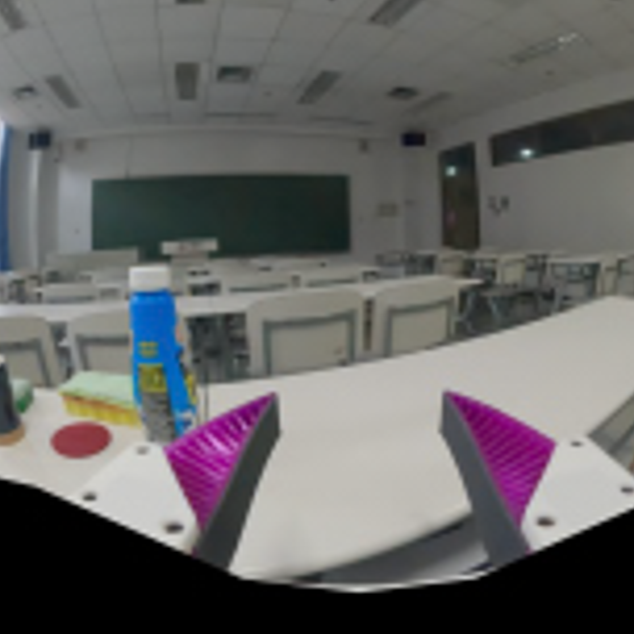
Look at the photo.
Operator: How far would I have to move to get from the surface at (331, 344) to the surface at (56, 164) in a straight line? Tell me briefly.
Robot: 6.52 metres
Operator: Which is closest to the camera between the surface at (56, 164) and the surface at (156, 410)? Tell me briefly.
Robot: Should be the surface at (156, 410).
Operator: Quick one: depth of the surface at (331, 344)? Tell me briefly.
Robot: 1.38 metres or so.
